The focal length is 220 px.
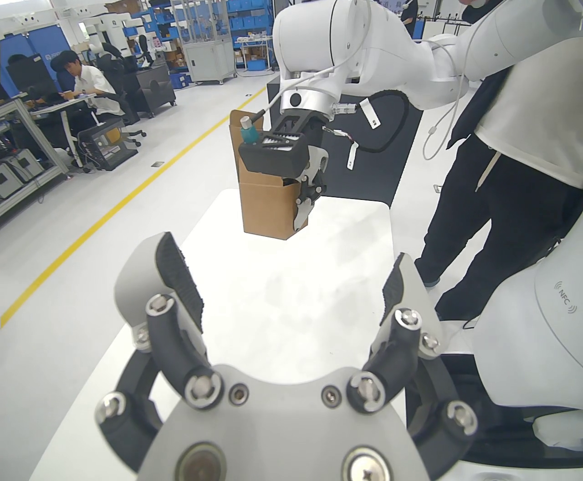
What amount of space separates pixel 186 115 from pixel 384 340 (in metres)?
4.465

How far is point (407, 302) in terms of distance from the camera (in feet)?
0.296

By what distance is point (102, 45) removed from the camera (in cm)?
276.7

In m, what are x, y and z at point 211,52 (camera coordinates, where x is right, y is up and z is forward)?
(-1.602, 4.176, 4.519)

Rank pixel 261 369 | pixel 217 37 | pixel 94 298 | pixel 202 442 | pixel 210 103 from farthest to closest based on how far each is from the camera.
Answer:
1. pixel 217 37
2. pixel 210 103
3. pixel 94 298
4. pixel 261 369
5. pixel 202 442

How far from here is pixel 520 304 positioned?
11.01 inches

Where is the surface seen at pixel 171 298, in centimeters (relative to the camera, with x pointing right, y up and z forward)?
(-4.3, -2.1, 8.2)

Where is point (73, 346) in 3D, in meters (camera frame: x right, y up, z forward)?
(-1.160, -0.566, 1.110)

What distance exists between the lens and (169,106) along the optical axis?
13.253 ft

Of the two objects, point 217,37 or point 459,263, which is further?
point 217,37

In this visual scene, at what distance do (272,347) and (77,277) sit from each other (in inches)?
67.75

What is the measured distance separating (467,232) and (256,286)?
0.806m

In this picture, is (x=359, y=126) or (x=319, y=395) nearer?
(x=319, y=395)

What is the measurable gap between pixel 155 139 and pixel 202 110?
1.215m

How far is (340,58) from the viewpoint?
0.790 feet

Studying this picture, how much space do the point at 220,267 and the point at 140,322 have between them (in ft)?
1.690

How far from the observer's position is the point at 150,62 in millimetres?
3481

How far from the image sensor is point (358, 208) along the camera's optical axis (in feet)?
2.283

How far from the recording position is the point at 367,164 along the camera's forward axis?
3.891ft

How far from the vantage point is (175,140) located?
2.903m

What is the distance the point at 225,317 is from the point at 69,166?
3.371 metres

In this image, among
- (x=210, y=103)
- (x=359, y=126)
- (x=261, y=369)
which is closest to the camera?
(x=261, y=369)
